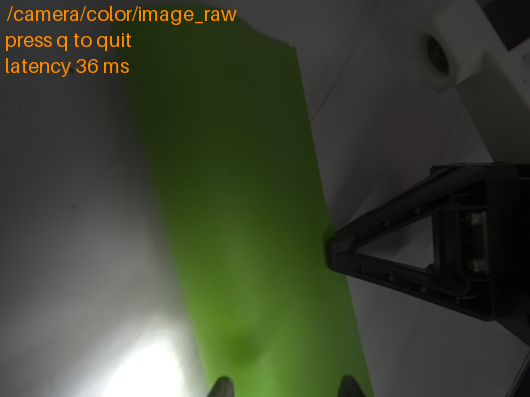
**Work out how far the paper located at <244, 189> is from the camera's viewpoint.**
It's 11.9 centimetres away.

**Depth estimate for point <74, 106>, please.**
11.0 centimetres or so.

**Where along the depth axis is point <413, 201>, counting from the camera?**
The depth is 15.0 centimetres.

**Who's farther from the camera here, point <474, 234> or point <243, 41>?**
Point <474, 234>, I'd say.

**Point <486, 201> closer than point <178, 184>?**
no

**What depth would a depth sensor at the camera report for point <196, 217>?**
I'd say 11.1 centimetres.

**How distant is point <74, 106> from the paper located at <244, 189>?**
About 5.9 centimetres.

